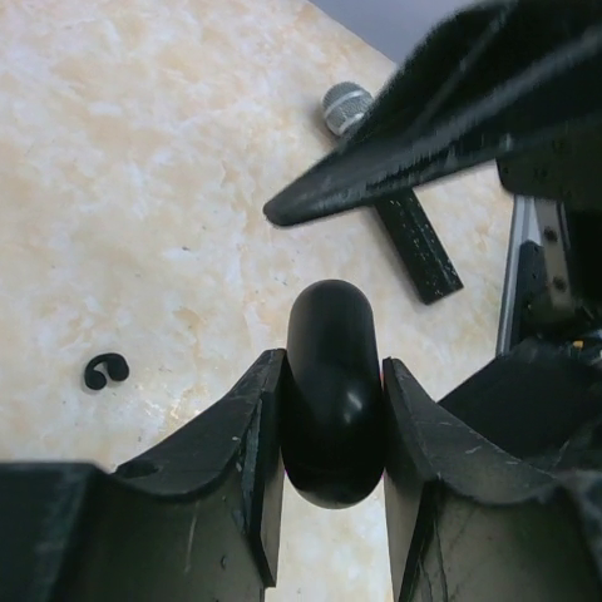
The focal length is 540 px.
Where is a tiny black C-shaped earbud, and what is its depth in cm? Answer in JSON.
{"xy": [110, 360], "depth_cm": 34.7}
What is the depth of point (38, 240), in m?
0.36
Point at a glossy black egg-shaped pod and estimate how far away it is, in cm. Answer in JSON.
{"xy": [332, 439], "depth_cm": 11.5}
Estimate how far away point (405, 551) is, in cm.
8.6
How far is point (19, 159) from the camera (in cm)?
38.0
